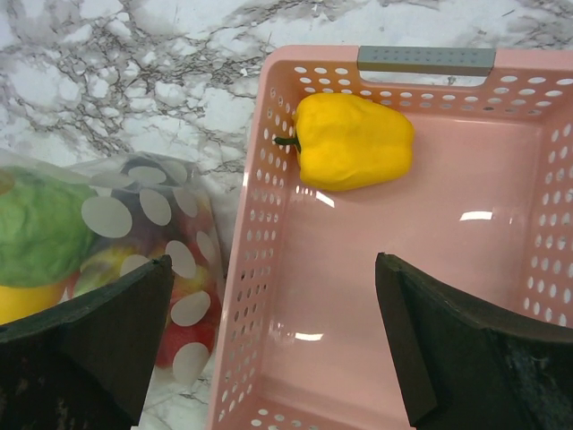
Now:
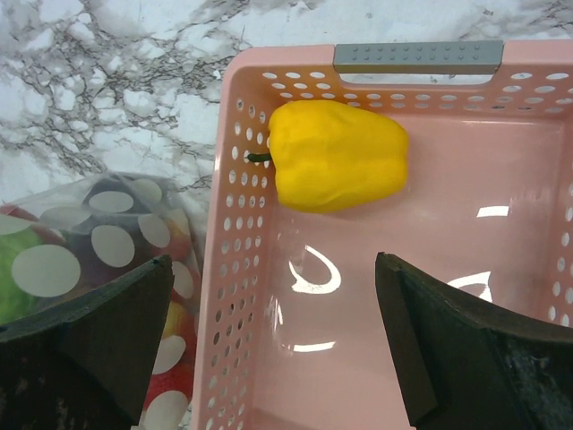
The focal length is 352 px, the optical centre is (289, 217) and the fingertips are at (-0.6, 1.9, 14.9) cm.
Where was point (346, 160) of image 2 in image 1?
[362, 144]
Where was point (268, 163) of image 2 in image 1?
[289, 148]
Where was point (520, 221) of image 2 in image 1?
[501, 216]
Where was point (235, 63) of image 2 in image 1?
[272, 56]
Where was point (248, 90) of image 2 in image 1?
[280, 81]
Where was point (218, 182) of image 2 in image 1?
[251, 157]
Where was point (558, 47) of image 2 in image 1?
[539, 54]
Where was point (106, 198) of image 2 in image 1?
[143, 170]
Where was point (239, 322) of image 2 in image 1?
[256, 291]
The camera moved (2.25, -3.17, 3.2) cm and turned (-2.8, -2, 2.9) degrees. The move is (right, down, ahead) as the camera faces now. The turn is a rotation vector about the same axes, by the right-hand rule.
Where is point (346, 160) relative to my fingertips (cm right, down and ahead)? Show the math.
Same point in image 1: (362, 144)
Lens distortion: small
Without the rotation = (362, 144) rotated by (2.8, 2, -2.9) degrees = (372, 121)
Shift in y = 121 - 160 = -39 px
Pixels from centre = 121 - 217 = -96 px
Depth = (focal length · move down - pixels from centre · move ahead) / shift = (352 · (-3.17) - (-96) · 3.2) / (-39) = (-1115.84 - (-307.2)) / (-39) = -808.64 / (-39) = 20.7 cm
Right of the camera = (x - centre x) · depth / focal length = (346 - 289) · 20.7 / 352 = 3.4 cm
Down from the camera = (y - centre y) · depth / focal length = (160 - 217) · 20.7 / 352 = -3.4 cm
From the fingertips = (right, down, depth) - fingertips = (3.4, -3.4, 20.7) - (-0.6, 1.9, 14.9) = (4.0, -5.3, 5.8) cm
Between the fingers? no
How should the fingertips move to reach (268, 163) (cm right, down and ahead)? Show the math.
Same point in image 1: (289, 148)
Lens distortion: small
Without the rotation = (289, 148) rotated by (2.8, 2, -2.9) degrees = (297, 130)
Shift in y = 130 - 163 = -33 px
Pixels from centre = 130 - 217 = -87 px
Depth = (focal length · move down - pixels from centre · move ahead) / shift = (352 · (-3.17) - (-87) · 3.2) / (-33) = (-1115.84 - (-278.4)) / (-33) = -837.44 / (-33) = 25.4 cm
Right of the camera = (x - centre x) · depth / focal length = (268 - 289) · 25.4 / 352 = -1.5 cm
Down from the camera = (y - centre y) · depth / focal length = (163 - 217) · 25.4 / 352 = -3.9 cm
From the fingertips = (right, down, depth) - fingertips = (-1.5, -3.9, 25.4) - (-0.6, 1.9, 14.9) = (-0.9, -5.8, 10.5) cm
Between the fingers? no
